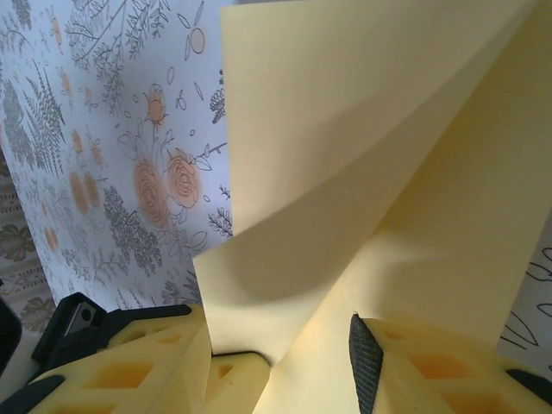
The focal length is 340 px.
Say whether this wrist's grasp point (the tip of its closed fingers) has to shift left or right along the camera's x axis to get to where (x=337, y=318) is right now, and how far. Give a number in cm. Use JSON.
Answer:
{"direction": "right", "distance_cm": 1.9}

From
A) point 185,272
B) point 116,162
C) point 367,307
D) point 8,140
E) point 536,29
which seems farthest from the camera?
point 8,140

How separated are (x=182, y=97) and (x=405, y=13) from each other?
0.100 metres

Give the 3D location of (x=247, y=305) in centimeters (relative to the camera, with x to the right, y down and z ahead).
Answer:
(-1.0, 3.3, 11.1)

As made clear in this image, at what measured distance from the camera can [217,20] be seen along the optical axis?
0.119 meters

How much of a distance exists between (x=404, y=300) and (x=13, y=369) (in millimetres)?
160

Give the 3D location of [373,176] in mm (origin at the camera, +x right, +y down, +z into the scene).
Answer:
(26, -8, 92)

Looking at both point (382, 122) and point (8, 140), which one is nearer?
point (382, 122)

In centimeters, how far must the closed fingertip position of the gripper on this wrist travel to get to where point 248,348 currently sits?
4.4

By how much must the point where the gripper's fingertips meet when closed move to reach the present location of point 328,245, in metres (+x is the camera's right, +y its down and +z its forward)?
(0.014, -0.023, 0.014)

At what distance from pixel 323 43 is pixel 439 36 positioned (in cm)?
3.1

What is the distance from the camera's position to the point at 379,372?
0.072 meters

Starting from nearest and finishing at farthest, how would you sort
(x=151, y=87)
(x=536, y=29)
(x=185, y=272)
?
(x=536, y=29) < (x=151, y=87) < (x=185, y=272)

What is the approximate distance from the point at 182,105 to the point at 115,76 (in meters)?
0.069

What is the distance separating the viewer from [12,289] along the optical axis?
0.590 metres

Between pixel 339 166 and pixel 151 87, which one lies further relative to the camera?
pixel 151 87

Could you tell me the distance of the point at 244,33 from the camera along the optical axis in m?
0.111

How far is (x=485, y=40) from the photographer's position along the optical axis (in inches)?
2.67

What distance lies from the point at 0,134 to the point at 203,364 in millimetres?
605

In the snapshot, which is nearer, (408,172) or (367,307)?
(408,172)

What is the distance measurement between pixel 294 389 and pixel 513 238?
11.1cm

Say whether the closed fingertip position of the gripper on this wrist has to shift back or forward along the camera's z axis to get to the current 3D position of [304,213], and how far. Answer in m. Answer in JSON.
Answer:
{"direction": "forward", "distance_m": 0.017}

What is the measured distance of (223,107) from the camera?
0.130 meters

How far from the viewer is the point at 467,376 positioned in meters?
0.063

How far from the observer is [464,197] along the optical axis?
78 mm

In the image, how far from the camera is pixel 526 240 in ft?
0.235

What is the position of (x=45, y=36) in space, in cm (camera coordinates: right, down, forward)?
(-17.6, -12.8, 25.1)
